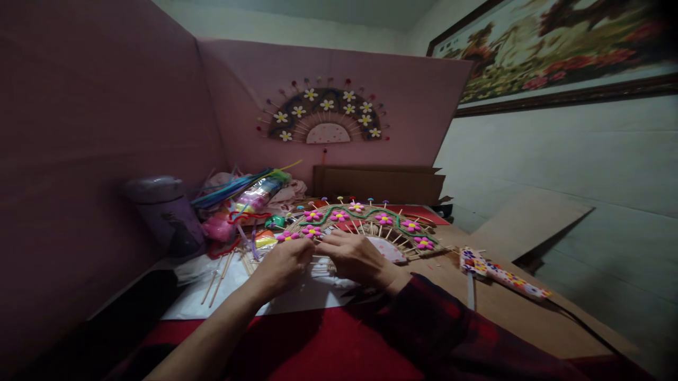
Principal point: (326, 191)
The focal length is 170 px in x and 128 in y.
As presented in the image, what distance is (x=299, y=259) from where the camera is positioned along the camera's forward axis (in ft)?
0.802

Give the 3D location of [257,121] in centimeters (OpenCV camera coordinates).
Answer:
(-21.0, -28.5, 50.8)

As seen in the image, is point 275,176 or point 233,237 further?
point 275,176

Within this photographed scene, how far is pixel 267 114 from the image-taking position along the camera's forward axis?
0.501 metres

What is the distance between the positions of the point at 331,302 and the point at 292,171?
1.608 ft

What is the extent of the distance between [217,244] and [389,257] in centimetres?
38.7

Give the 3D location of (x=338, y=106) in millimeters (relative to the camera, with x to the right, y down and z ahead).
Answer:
(40, -344, 503)

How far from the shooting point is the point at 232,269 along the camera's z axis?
0.324m

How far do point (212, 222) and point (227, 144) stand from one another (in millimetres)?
348

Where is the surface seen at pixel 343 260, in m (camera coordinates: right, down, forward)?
(0.025, 0.131, 0.234)

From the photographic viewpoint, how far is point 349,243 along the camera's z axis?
254mm

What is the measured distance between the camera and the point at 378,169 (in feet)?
2.103

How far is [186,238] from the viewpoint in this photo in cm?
32.1

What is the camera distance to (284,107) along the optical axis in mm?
493

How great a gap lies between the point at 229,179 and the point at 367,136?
473 millimetres

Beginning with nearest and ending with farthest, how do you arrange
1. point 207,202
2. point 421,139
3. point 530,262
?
point 207,202 < point 421,139 < point 530,262

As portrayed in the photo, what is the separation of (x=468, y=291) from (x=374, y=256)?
207mm

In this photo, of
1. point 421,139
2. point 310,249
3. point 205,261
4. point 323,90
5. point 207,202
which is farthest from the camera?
point 421,139

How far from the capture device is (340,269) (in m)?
0.244

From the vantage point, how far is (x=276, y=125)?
0.513m

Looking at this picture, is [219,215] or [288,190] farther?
[288,190]

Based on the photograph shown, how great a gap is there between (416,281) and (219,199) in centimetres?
43.4

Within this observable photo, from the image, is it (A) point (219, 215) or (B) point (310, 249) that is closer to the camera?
(B) point (310, 249)
